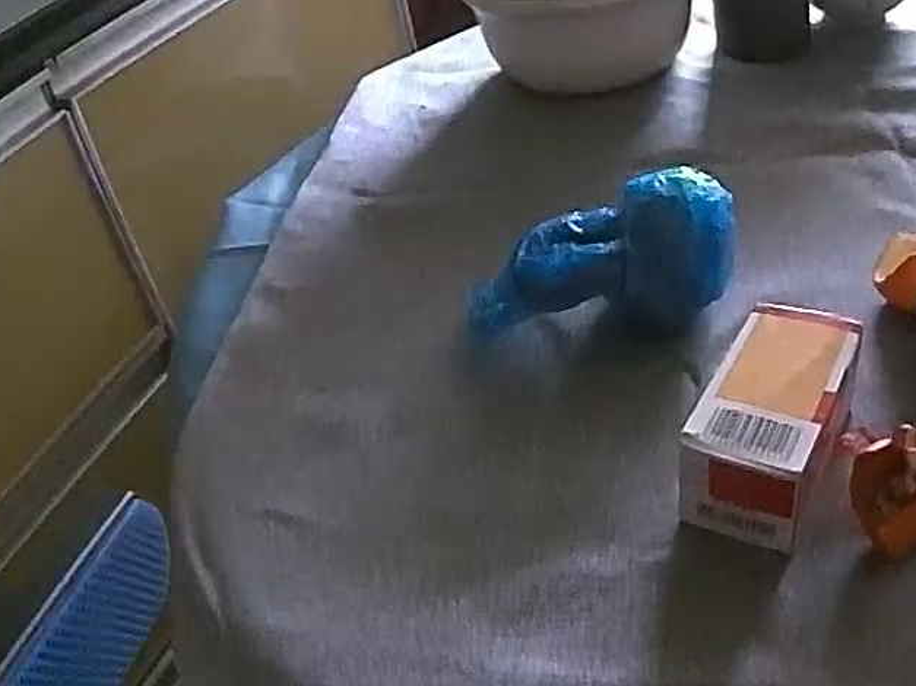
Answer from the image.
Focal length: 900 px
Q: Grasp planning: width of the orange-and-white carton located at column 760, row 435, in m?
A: 0.051 meters
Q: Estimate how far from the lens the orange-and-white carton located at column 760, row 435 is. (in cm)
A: 29.6 centimeters
